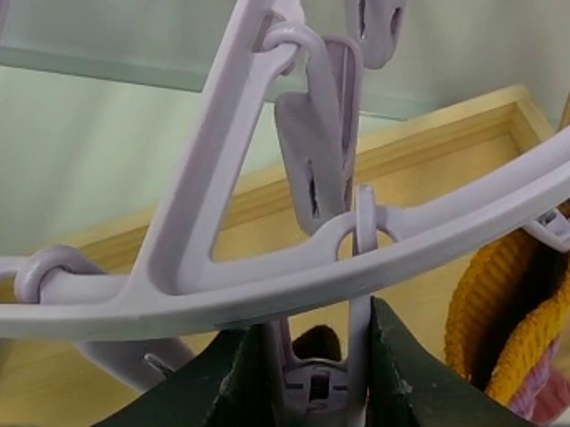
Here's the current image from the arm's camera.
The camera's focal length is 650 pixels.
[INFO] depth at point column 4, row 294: 11.6 centimeters.
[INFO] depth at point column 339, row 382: 12.9 centimeters.
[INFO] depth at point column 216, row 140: 12.1 centimeters.
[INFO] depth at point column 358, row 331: 12.3 centimeters.
